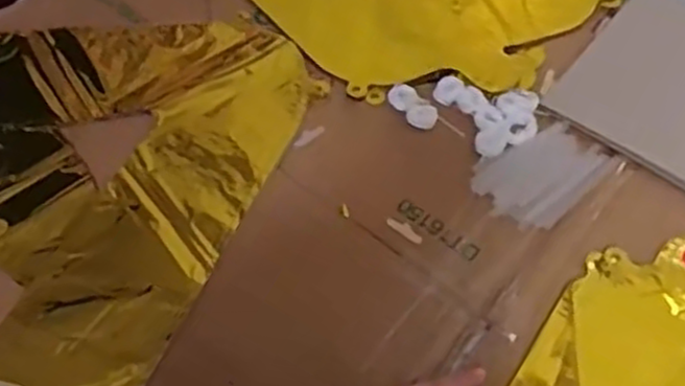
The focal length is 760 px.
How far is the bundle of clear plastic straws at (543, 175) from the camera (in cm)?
53.3
